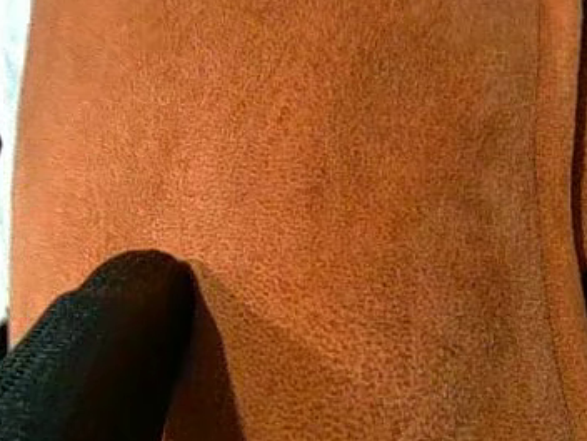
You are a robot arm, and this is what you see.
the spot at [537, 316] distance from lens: 9.2 cm
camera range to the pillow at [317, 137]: 10.5 cm
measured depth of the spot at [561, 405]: 8.7 cm
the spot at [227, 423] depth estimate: 9.7 cm
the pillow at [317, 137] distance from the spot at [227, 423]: 4.4 cm
